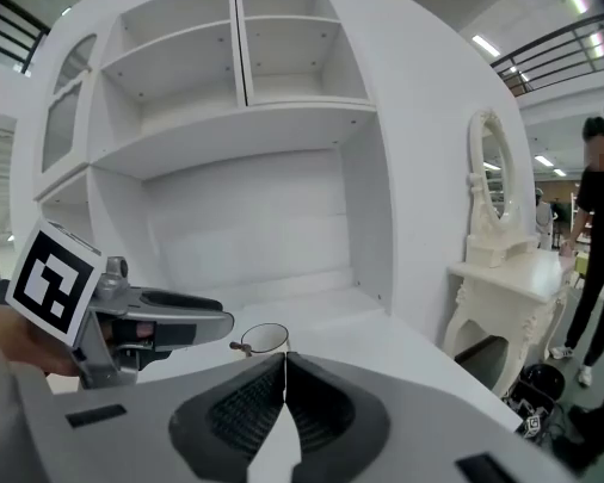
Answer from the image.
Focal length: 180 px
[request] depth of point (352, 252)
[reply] 61.1 centimetres
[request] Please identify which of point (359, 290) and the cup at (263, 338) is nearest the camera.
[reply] the cup at (263, 338)
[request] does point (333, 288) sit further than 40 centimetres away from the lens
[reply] yes
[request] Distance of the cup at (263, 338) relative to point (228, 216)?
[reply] 41.5 centimetres
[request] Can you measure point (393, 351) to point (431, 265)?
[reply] 56.0 centimetres
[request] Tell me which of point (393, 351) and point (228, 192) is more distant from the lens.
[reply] point (228, 192)
